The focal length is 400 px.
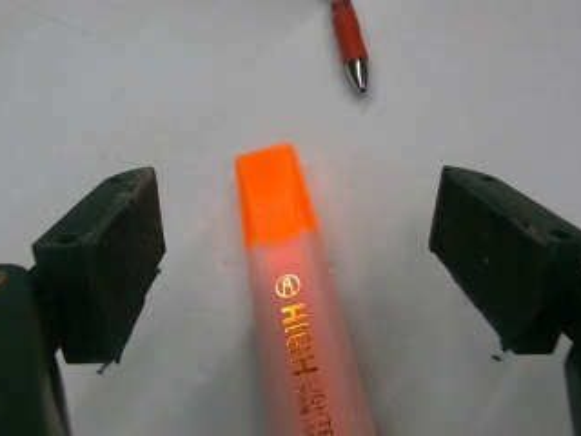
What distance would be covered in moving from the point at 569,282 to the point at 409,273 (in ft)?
0.16

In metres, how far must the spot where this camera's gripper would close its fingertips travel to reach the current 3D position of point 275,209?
0.02

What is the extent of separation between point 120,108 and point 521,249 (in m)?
0.19

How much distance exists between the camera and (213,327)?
0.404 ft

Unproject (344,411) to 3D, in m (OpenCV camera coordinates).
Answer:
(0.012, 0.045, 0.091)

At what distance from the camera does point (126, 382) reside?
118 millimetres

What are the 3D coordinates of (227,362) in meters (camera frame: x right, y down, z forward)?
(-0.019, 0.043, 0.116)

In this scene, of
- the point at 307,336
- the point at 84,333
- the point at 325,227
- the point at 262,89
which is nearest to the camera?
the point at 84,333

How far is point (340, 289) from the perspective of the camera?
12.2cm

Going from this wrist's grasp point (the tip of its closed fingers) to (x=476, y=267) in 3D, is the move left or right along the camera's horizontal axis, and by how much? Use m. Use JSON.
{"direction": "right", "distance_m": 0.041}

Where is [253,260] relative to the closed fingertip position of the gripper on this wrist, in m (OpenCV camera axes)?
(-0.013, 0.017, 0.011)

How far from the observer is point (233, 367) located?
0.378 feet

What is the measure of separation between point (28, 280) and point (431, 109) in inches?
5.72

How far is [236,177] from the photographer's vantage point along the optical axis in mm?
141

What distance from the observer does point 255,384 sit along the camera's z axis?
11.1 centimetres

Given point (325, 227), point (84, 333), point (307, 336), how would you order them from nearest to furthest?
point (84, 333)
point (307, 336)
point (325, 227)

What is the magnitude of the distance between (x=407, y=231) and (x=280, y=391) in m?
0.07

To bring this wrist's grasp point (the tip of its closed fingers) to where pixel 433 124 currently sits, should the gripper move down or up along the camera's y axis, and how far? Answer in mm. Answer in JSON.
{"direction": "up", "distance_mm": 31}

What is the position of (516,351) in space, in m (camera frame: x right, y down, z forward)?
(0.046, 0.027, 0.081)

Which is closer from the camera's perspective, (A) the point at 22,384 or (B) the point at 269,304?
(A) the point at 22,384

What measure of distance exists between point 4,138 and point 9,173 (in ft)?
0.10

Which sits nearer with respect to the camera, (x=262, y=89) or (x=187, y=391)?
(x=187, y=391)

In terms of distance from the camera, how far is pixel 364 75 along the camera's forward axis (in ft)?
0.54

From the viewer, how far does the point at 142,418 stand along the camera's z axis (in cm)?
11.2

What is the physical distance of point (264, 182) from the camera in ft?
0.44
